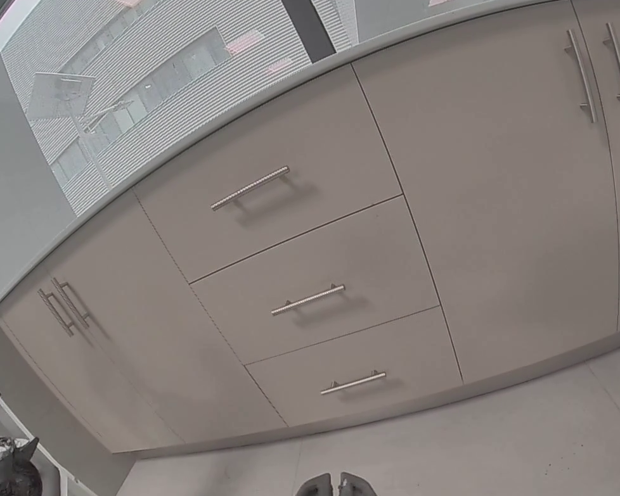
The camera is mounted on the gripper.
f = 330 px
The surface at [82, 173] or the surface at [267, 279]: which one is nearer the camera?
surface at [267, 279]

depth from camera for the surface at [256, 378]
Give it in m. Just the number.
0.715

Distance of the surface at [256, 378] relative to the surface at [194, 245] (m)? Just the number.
0.335

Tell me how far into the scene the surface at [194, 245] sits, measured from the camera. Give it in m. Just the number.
0.617

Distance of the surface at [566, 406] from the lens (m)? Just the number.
0.551

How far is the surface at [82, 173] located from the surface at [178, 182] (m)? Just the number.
0.928

